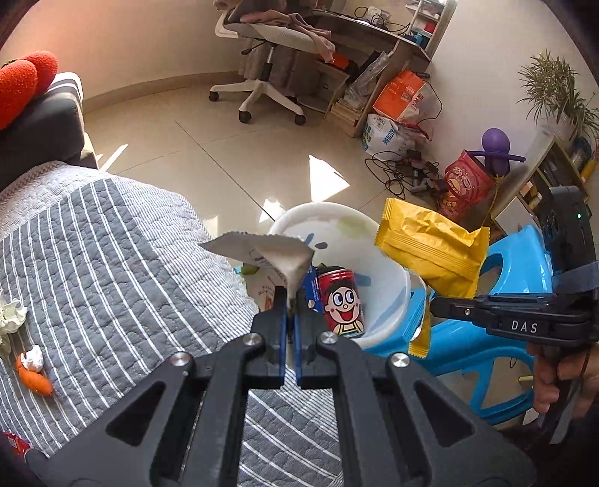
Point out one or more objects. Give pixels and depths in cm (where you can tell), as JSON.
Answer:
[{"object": "office chair", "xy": [273, 43]}, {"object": "grey-white snack wrapper", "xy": [277, 255], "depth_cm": 11.4}, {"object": "red cartoon can", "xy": [341, 300], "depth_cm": 27.1}, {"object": "striped quilt", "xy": [112, 262], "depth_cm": 20.3}, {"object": "white trash bin", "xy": [330, 215], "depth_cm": 31.4}, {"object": "orange scrap", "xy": [34, 377]}]

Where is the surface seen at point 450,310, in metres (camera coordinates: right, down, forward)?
(0.132, 0.061, 0.147)

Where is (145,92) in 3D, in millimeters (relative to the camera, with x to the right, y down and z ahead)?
(-893, -886, 1015)

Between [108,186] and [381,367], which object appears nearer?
[381,367]

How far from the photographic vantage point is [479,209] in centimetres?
103.6

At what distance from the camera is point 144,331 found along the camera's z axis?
0.583ft

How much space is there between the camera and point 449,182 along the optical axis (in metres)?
1.001

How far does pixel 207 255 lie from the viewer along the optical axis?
0.257 m

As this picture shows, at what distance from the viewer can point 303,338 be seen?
8.1 centimetres

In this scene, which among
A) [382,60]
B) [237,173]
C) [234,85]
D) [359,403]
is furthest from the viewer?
[234,85]

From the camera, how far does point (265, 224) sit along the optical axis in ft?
2.199

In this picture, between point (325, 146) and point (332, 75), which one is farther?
point (332, 75)

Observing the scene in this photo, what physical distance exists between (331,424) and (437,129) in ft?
4.781

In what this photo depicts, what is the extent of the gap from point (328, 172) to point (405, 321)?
68.4cm

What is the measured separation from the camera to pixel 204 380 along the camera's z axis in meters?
0.063

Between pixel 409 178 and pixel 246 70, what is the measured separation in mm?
1309

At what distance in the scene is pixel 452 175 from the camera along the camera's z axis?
3.229 feet

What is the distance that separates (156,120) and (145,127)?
0.285ft
